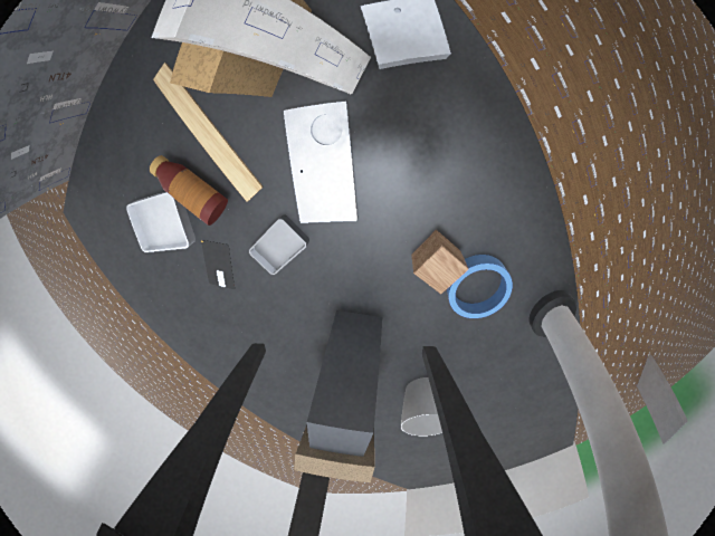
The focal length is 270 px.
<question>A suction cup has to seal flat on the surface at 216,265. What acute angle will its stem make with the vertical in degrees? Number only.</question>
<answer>0</answer>
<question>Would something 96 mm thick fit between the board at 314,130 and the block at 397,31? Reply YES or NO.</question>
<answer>NO</answer>
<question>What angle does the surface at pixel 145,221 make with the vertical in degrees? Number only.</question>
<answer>88</answer>
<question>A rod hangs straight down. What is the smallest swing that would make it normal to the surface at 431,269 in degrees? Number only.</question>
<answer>0</answer>
